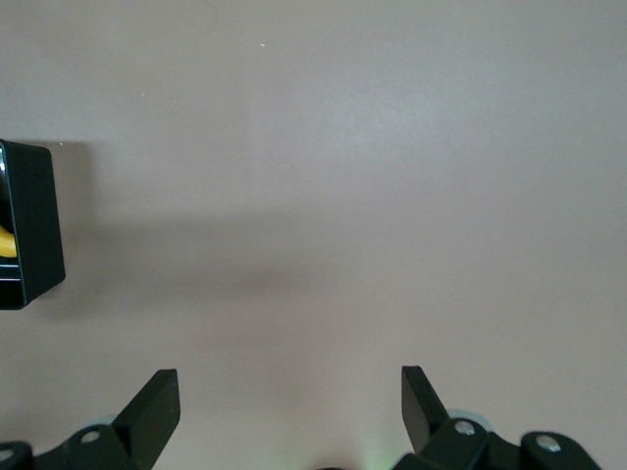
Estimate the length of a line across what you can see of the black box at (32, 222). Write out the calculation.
Physical span ≈ 22.5 cm
Endpoints: (32, 146), (32, 299)
Apparent span = 299 − 146 = 153 px
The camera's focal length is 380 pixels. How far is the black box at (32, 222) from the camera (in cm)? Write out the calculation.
Depth = focal length × physical span / apparent span = 380 × 22.5 / 153 = 55.9 cm
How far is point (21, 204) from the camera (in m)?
0.523
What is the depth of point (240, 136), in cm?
59.2
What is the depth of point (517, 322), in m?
0.637
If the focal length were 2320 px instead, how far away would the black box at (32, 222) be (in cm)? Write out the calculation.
Depth = focal length × physical span / apparent span = 2320 × 22.5 / 153 = 341.2 cm
